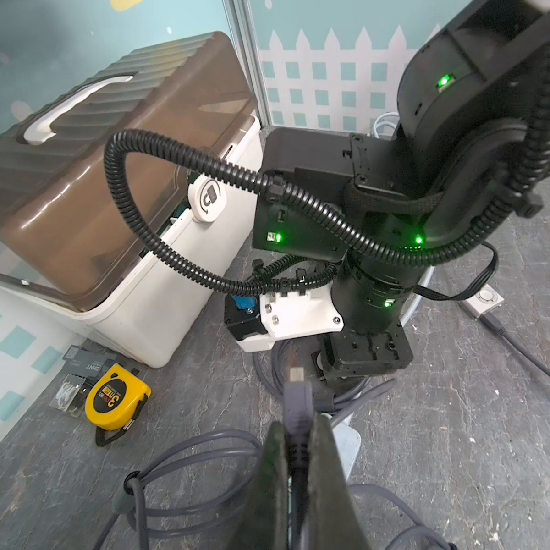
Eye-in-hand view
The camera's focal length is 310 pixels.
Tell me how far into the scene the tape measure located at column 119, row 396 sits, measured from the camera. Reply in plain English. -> From where the picture was taken, the tape measure located at column 119, row 396 is about 331 mm away.
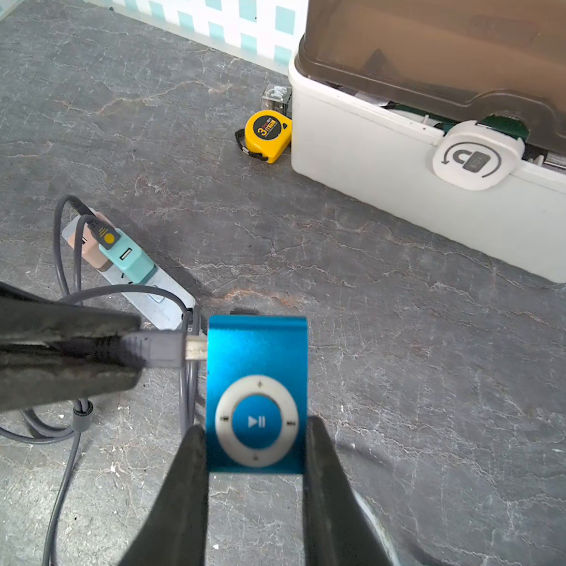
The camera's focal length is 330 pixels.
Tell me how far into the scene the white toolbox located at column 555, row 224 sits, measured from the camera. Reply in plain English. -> From where the picture was taken, the white toolbox located at column 555, row 224 is about 264 mm away.
